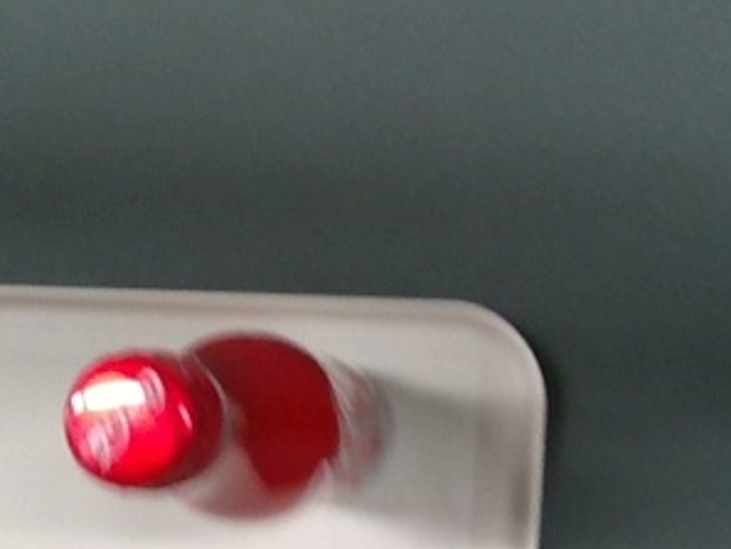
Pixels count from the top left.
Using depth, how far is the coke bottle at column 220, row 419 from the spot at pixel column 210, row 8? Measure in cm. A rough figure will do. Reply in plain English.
Just about 24 centimeters.
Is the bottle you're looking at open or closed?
It is closed, with its cap on.
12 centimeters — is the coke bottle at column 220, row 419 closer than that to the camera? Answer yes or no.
no
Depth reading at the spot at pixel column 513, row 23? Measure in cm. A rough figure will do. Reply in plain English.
About 38 centimeters.
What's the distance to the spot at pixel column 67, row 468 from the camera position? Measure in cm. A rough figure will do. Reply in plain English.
That's 37 centimeters.
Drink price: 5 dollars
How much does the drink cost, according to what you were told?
5 dollars
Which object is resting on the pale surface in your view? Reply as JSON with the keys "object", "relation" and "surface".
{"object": "bottle", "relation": "on", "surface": "pale surface with a raised edge"}
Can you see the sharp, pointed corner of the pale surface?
The visible corner of the pale surface is actually rounded, not sharp and pointed.
